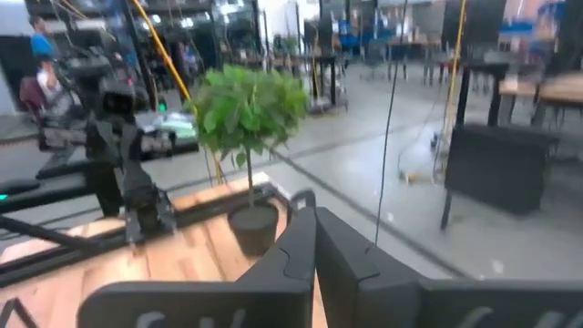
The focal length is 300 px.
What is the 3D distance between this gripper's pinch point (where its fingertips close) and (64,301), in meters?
0.74

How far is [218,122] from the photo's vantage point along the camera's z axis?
48.6 centimetres

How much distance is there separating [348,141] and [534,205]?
6.644 ft

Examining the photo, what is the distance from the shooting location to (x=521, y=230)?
1.99 metres

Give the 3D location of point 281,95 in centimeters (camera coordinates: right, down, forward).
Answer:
(-1.2, -11.9, 49.9)

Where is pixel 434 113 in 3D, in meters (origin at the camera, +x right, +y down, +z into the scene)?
(2.210, -0.784, 4.423)

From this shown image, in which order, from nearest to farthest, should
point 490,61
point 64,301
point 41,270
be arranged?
point 64,301, point 41,270, point 490,61

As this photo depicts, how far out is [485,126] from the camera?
7.319 ft

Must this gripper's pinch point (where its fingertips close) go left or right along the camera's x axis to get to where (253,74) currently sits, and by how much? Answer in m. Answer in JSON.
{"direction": "left", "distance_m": 0.070}

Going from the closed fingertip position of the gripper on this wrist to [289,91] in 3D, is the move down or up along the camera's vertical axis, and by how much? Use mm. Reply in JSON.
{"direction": "up", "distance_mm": 146}

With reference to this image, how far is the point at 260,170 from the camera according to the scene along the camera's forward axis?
3.15 m

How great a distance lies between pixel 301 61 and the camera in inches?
199.54

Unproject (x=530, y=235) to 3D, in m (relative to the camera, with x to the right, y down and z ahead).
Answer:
(1.616, 0.467, 1.945)

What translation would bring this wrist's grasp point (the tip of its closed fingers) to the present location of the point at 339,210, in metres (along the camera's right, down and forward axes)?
(0.398, 0.345, 2.256)

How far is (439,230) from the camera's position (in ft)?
6.75

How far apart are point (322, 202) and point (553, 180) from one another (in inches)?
74.58

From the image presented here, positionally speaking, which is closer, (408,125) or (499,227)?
(499,227)

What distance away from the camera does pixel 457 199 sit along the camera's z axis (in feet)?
7.86

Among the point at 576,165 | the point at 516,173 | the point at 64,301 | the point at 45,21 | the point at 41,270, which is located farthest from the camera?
the point at 45,21

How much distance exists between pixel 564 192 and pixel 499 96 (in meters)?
0.93

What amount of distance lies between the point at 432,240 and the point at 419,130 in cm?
231.2

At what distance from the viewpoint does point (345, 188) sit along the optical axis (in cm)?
270.2

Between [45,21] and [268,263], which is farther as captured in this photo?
[45,21]

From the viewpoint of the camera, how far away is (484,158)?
7.083 feet

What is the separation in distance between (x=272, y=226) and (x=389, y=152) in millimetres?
2959

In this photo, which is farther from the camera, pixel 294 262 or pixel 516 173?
pixel 516 173

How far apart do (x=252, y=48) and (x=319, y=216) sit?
212.41 inches
